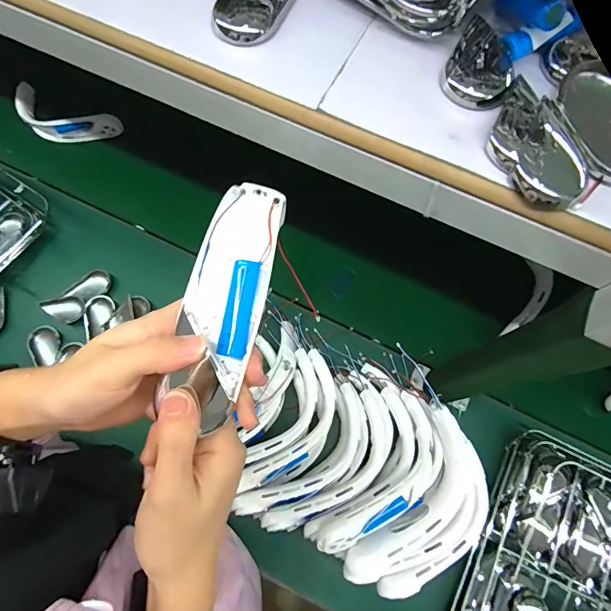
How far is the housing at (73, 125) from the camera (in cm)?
80.6
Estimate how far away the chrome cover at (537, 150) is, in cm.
27.5
